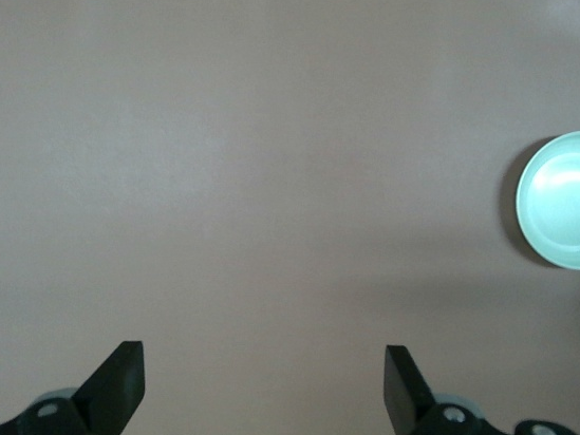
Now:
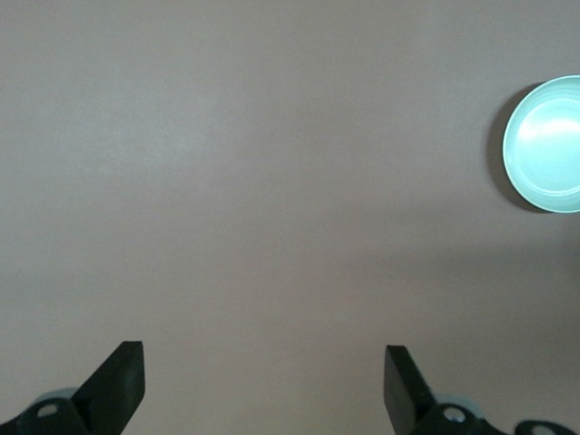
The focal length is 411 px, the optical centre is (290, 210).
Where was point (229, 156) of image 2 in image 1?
[236, 199]
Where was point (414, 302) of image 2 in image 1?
[423, 357]
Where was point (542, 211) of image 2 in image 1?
[554, 266]
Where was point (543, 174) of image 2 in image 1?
[556, 229]
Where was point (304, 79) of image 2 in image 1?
[316, 125]
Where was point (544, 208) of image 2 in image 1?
[556, 263]
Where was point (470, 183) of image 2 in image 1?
[482, 235]
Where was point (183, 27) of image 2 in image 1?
[195, 69]
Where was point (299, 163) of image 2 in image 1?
[308, 208]
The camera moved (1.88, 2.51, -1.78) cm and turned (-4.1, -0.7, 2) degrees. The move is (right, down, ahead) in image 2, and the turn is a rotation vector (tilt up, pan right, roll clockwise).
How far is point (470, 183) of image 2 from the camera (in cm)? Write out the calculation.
Same point in image 1: (482, 235)
Lens distortion: small
With the camera's turn undone = (482, 235) rotated by (4.1, 0.7, -2) degrees = (488, 199)
Shift in x = 488 - 470 = 18 px
Pixels from centre = 488 - 290 = 198 px
Depth = (focal length * move right - pixels from centre * move ahead) / shift = (411 * 1.88 - 198 * (-1.78)) / 18 = (772.68 - (-352.44)) / 18 = 1125.12 / 18 = 62.5 cm
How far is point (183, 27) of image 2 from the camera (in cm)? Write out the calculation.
Same point in image 1: (195, 69)
Lens distortion: small
With the camera's turn undone = (195, 69) rotated by (4.1, 0.7, -2) degrees = (192, 39)
Shift in y = 39 - 27 = 12 px
Pixels from centre = 39 - 210 = -171 px
Depth = (focal length * move down - pixels from centre * move ahead) / shift = (411 * 2.51 - (-171) * (-1.78)) / 12 = (1031.61 - 304.38) / 12 = 727.23 / 12 = 60.6 cm
